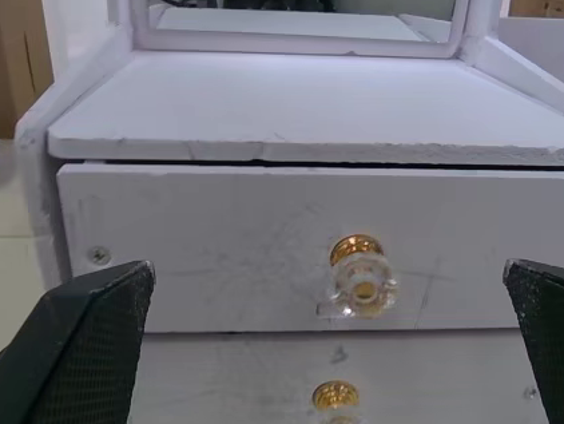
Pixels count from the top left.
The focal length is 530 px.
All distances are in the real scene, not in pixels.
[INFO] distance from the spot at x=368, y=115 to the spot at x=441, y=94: 4.7cm
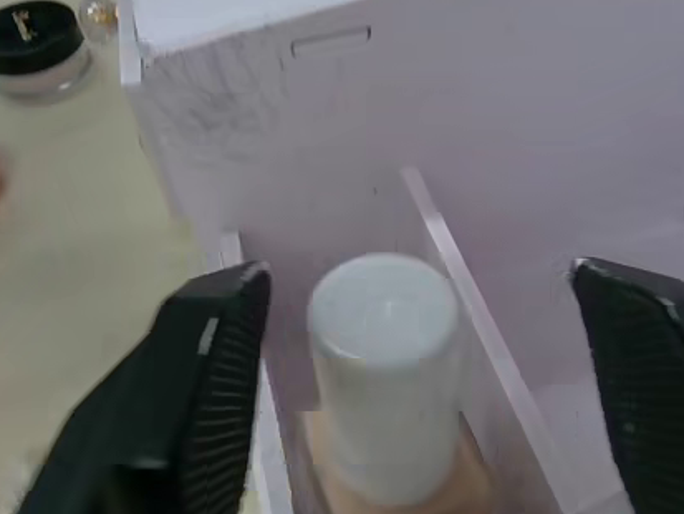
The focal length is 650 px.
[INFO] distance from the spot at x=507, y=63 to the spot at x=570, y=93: 2.6cm
